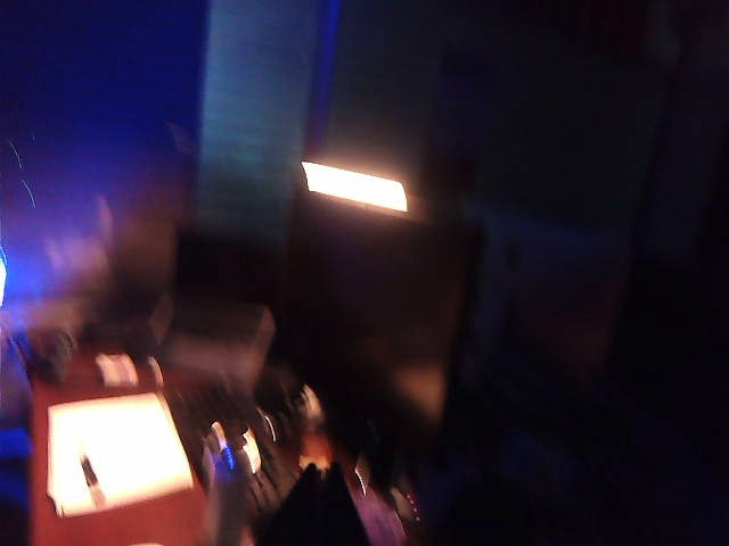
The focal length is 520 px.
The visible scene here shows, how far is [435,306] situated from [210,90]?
3.726ft

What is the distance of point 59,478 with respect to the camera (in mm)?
904

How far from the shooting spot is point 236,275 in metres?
1.448

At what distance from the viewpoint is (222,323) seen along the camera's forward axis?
1402 millimetres

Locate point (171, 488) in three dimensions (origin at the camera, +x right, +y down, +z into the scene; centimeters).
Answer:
(-35.5, 38.7, 92.6)

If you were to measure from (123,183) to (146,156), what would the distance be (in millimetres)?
108

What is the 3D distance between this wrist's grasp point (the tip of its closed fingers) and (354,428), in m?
1.115

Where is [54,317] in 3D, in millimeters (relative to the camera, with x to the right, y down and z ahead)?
(-920, 135, 1512)

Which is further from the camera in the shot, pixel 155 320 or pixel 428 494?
pixel 155 320

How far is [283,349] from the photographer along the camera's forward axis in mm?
1336

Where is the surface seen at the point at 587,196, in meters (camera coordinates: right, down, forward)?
(0.915, -0.318, 2.201)

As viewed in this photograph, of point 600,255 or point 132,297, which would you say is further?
point 132,297

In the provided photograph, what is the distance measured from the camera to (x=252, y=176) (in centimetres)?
165.4

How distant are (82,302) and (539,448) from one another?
137.6cm

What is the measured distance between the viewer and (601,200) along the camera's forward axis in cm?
221.8

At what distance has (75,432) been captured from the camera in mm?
1033

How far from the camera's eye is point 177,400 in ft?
3.885

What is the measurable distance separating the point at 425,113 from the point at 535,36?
0.553 m

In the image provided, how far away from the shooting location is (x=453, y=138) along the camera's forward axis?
203.6 cm

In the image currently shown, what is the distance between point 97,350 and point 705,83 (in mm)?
2317

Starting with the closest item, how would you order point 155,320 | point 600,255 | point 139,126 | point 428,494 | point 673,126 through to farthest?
point 428,494
point 600,255
point 155,320
point 139,126
point 673,126

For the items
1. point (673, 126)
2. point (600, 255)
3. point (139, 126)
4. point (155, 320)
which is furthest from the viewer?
point (673, 126)

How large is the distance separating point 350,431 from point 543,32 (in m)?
1.755

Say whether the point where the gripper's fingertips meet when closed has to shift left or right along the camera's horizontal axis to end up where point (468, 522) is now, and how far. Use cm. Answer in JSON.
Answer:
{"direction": "right", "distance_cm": 18.1}

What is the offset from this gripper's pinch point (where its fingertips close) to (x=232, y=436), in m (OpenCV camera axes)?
(-0.197, 0.209, 0.677)

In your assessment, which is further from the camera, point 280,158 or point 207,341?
point 280,158

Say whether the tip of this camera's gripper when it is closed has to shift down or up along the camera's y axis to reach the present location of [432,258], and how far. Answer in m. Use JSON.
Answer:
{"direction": "up", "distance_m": 0.058}
